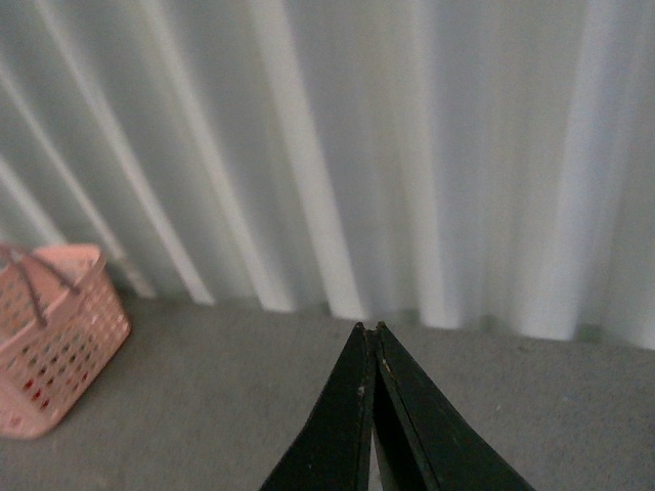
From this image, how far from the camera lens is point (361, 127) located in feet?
1.666

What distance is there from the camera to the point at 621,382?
0.510 m

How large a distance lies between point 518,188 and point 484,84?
0.428ft

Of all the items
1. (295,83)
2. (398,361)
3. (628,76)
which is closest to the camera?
(398,361)

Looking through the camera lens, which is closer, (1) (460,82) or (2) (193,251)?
(1) (460,82)

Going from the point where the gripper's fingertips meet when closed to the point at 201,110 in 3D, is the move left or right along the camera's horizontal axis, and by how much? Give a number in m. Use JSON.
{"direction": "left", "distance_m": 0.165}

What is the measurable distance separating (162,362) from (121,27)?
497 millimetres

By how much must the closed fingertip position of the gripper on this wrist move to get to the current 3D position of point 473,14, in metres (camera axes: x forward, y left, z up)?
(0.289, -0.132, 0.250)

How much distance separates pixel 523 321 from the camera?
58.6 centimetres

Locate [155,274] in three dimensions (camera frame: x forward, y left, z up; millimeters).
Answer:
(794, 337, -45)

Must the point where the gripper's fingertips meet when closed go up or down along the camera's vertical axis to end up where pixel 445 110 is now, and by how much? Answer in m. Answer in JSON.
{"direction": "up", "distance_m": 0.175}

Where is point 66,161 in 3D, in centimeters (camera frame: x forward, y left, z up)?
(61.7, 39.9, 13.8)

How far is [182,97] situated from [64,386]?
18.14 inches

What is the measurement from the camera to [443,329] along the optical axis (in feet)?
2.100

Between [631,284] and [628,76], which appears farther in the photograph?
[631,284]

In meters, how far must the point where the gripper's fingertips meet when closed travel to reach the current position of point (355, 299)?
0.569

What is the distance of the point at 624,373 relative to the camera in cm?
51.9

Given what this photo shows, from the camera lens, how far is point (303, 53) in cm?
43.8

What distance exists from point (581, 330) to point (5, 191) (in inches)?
37.46

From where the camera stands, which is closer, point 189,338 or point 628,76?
point 628,76

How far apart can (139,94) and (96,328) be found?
1.236ft

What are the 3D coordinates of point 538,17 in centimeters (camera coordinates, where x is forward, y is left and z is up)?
(37.6, -19.6, 21.7)

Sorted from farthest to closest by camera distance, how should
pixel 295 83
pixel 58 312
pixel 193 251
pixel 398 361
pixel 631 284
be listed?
pixel 193 251 → pixel 58 312 → pixel 631 284 → pixel 295 83 → pixel 398 361

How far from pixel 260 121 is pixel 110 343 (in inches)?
18.16

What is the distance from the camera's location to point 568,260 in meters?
0.500

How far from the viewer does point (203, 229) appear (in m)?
0.687

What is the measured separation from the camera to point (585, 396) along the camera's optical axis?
0.504m
